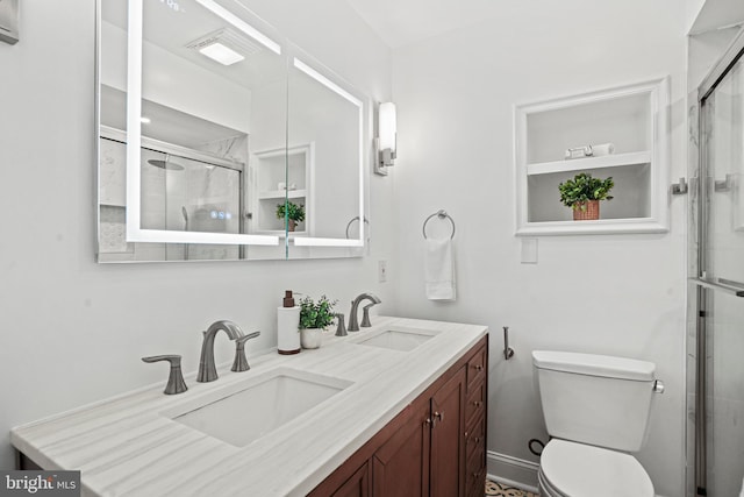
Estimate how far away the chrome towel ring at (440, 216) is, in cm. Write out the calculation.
Edge pixels: (422, 224), (455, 224)
True size ≈ 18.9 cm
Size in pixels = 455 − 422 = 33 px
Focal length ≈ 390 px
Distance = focal length × true size / size in pixels = 390 × 18.9 / 33 = 223.4 cm
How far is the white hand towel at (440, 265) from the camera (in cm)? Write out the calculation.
Edge pixels: (438, 239), (440, 300)
True size ≈ 34.2 cm
Size in pixels = √((440 − 438)² + (300 − 239)²) = 61 px
Distance = focal length × true size / size in pixels = 390 × 34.2 / 61 = 218.7 cm
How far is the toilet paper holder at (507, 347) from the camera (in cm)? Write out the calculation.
Edge pixels: (507, 326), (508, 360)
True size ≈ 17.7 cm
Size in pixels = √((508 − 507)² + (360 − 326)²) = 34 px
Distance = focal length × true size / size in pixels = 390 × 17.7 / 34 = 203.0 cm
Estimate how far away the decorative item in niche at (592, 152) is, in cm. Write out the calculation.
Edge pixels: (564, 154), (613, 148)
True size ≈ 24.0 cm
Size in pixels = √((613 − 564)² + (154 − 148)²) = 49 px
Distance = focal length × true size / size in pixels = 390 × 24.0 / 49 = 191.0 cm
